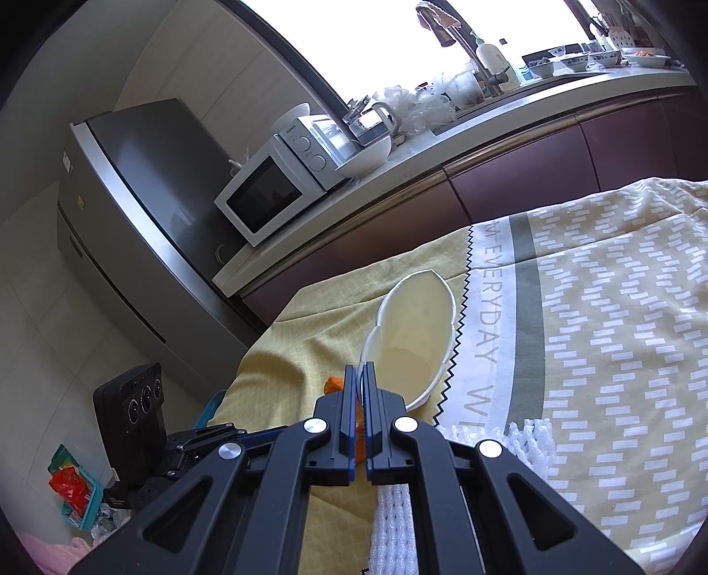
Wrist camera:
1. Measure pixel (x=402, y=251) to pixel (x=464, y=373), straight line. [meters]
About 0.471 m apart.
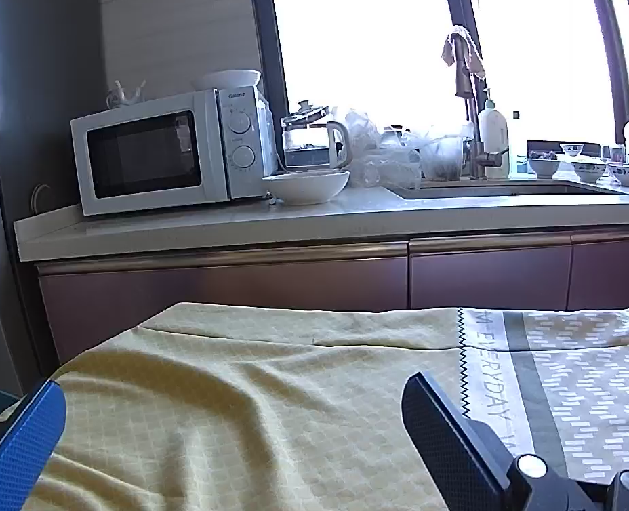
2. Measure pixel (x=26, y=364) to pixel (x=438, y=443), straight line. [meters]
About 0.895 m apart.
